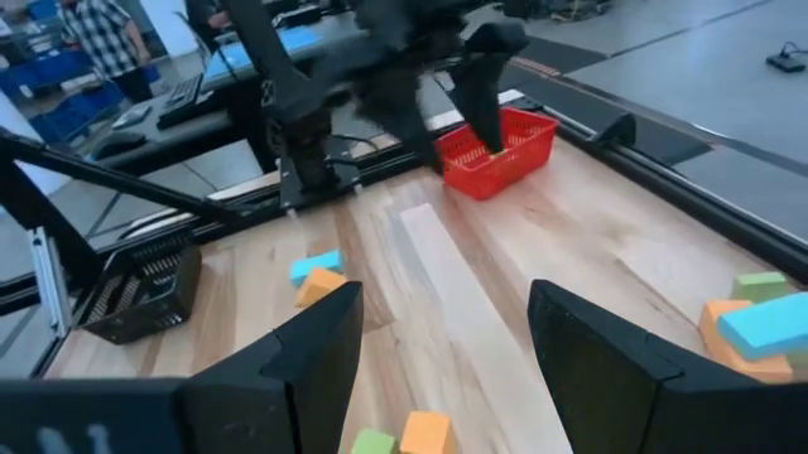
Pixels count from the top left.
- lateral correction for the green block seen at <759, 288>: right
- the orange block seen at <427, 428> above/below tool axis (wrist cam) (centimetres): down 16.9
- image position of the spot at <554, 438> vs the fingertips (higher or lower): lower
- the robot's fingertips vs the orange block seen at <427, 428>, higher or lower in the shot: higher
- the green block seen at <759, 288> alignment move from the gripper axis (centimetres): right 25.2, then down 9.3
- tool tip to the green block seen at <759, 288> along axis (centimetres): 17.6
